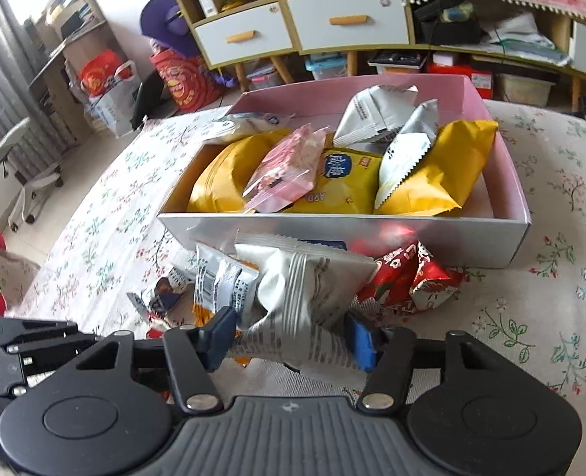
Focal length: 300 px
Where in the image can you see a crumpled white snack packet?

column 304, row 290

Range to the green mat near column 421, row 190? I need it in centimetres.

Green mat not visible.

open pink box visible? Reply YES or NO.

YES.

